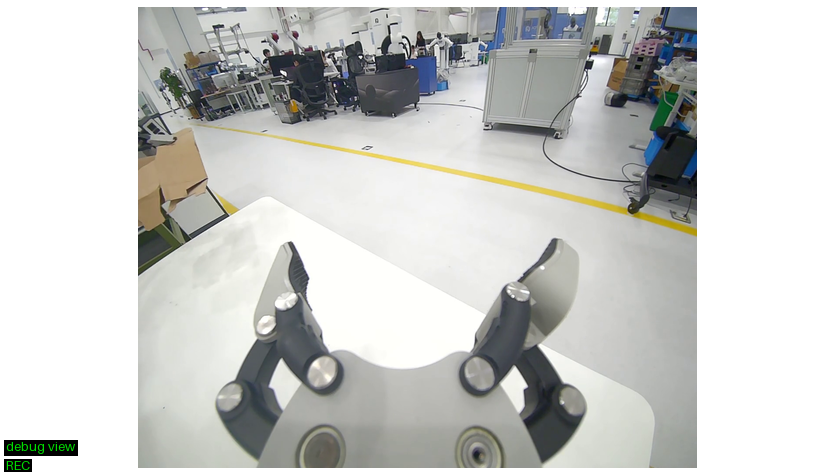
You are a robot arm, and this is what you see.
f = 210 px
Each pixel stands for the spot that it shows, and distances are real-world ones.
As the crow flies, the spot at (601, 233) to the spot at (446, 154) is 5.1 feet.
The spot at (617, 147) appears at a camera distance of 6.9 feet.
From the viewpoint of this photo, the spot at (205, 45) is 10.4 feet away.
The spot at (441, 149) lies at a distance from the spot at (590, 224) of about 5.2 feet.
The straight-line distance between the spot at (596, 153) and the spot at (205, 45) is 21.6 feet.
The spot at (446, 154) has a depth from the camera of 7.3 feet.
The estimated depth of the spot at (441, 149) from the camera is 7.6 feet.
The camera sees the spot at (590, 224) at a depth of 4.4 feet.
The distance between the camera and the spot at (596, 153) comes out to 6.7 feet.
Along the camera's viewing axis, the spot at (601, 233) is 4.2 feet out.
